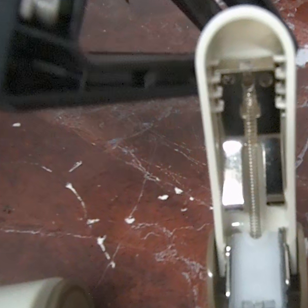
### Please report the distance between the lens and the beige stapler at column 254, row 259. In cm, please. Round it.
9 cm

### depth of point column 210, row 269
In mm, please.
94 mm

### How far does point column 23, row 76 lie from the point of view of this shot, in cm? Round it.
7 cm

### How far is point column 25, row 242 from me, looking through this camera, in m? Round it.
0.14 m

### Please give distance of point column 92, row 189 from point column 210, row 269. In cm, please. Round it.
7 cm

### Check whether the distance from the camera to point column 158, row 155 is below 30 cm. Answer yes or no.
yes

